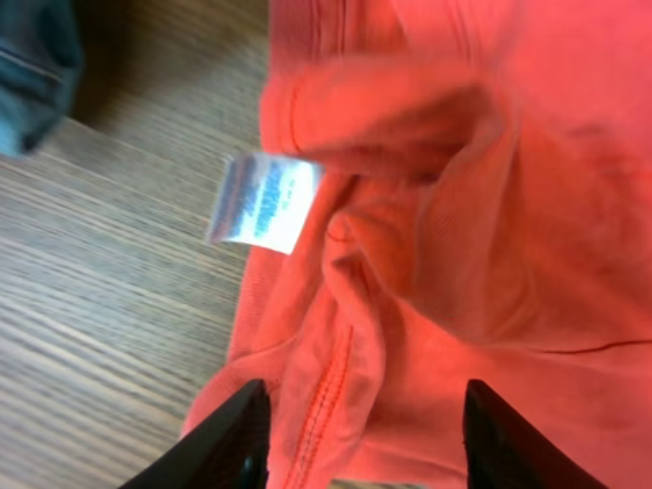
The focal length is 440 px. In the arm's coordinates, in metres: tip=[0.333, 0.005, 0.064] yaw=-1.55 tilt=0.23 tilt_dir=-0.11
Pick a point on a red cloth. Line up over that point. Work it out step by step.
Red cloth: pixel (515, 258)
Going straight down, the gripper lands at: (361, 300)
Offset right in the picture ≈ 0.056 m
Offset up in the picture ≈ 0.014 m
Picture right, in the arm's axes = (cos(yaw), sin(yaw)) = (cos(-1.55), sin(-1.55)) = (0.021, -1.000)
Picture up, in the arm's axes = (-sin(yaw), cos(yaw)) = (1.000, 0.021)
Move = offset right × picture right + offset up × picture up = 0.056 × (0.021, -1.000) + 0.014 × (1.000, 0.021) = (0.015, -0.056) m
Target = tip + move = (0.333, 0.005) + (0.015, -0.056) = (0.348, -0.051) m
Distance to move = √(0.015² + (-0.056)²) = 0.058 m
Already lined up (within 0.02 m)? 0.058 ≥ 0.02, so no
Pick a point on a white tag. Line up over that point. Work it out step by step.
White tag: pixel (270, 182)
Going straight down, the gripper lands at: (361, 300)
Offset right in the picture ≈ -0.032 m
Offset up in the picture ≈ 0.041 m
Picture right, in the arm's axes = (cos(yaw), sin(yaw)) = (cos(-1.55), sin(-1.55)) = (0.021, -1.000)
Picture up, in the arm's axes = (-sin(yaw), cos(yaw)) = (1.000, 0.021)
Move = offset right × picture right + offset up × picture up = -0.032 × (0.021, -1.000) + 0.041 × (1.000, 0.021) = (0.040, 0.033) m
Target = tip + move = (0.333, 0.005) + (0.040, 0.033) = (0.373, 0.038) m
Distance to move = √(0.040² + 0.033²) = 0.052 m
Already lined up (within 0.02 m)? 0.052 ≥ 0.02, so no
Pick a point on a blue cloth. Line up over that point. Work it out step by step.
Blue cloth: pixel (8, 52)
Going straight down, the gripper lands at: (361, 300)
Offset right in the picture ≈ -0.092 m
Offset up in the picture ≈ 0.077 m
Picture right, in the arm's axes = (cos(yaw), sin(yaw)) = (cos(-1.55), sin(-1.55)) = (0.021, -1.000)
Picture up, in the arm's axes = (-sin(yaw), cos(yaw)) = (1.000, 0.021)
Move = offset right × picture right + offset up × picture up = -0.092 × (0.021, -1.000) + 0.077 × (1.000, 0.021) = (0.075, 0.094) m
Target = tip + move = (0.333, 0.005) + (0.075, 0.094) = (0.408, 0.099) m
Distance to move = √(0.075² + 0.094²) = 0.120 m
Already lined up (within 0.02 m)? 0.120 ≥ 0.02, so no
